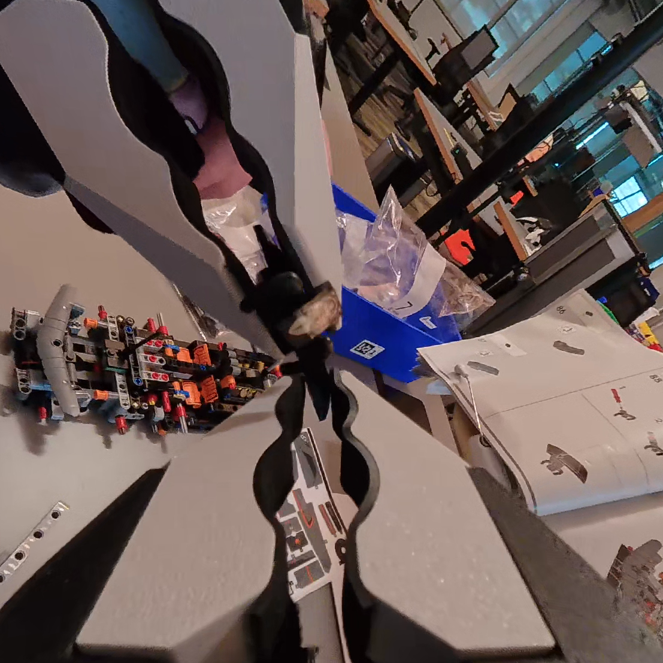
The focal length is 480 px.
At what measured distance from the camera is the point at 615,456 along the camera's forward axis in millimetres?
366

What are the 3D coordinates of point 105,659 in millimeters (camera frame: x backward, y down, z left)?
(-54, 42, 29)

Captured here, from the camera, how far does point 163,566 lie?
0.07 m

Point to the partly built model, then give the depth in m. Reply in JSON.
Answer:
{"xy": [129, 369], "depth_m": 0.370}

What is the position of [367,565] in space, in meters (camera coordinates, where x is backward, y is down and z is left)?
(-0.069, 0.037, -0.006)

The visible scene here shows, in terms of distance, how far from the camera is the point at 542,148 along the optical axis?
5080mm

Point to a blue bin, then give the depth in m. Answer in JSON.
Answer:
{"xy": [371, 332], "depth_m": 0.625}

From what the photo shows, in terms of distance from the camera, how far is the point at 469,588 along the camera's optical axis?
0.07 meters

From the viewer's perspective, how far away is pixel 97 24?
0.408 feet

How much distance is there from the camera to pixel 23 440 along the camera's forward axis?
0.31m

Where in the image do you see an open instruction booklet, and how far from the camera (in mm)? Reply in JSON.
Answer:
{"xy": [583, 419], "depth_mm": 398}

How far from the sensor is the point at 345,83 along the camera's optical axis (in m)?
5.13

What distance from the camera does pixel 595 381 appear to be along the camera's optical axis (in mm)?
435
